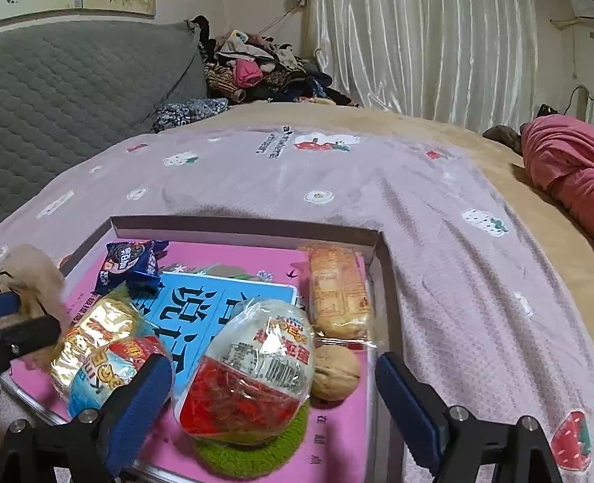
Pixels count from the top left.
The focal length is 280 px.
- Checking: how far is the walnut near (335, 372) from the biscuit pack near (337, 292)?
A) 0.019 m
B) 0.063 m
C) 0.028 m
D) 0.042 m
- B)
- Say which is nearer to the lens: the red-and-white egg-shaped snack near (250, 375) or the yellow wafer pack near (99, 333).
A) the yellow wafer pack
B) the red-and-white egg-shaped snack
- B)
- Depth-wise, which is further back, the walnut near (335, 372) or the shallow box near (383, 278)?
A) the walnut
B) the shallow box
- B)
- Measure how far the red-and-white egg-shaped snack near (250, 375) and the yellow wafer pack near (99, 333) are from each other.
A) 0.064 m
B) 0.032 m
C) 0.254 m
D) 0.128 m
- D)
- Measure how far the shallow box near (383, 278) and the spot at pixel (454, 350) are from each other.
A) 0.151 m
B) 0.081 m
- B)
